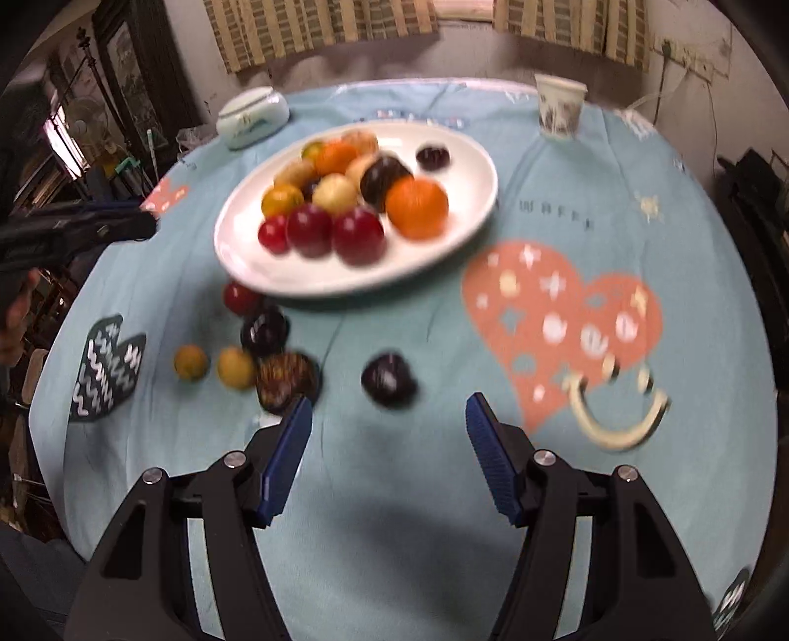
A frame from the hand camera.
In a depth image where larger numbers mean farther from the camera, which would have the smaller value, the dark brown-purple wrinkled round fruit at column 387, row 381 or the dark purple fruit at column 434, row 157? Answer: the dark brown-purple wrinkled round fruit
Relative to the dark purple fruit at column 434, row 157, does the dark brown-purple wrinkled round fruit at column 387, row 381 belong to the background or the foreground of the shot? Answer: the foreground
Moving your eyes upward from the bottom of the picture, which do you hit first: the dark brown-purple wrinkled round fruit at column 387, row 381 or the dark glossy plum-like fruit at column 357, row 234? Answer: the dark brown-purple wrinkled round fruit
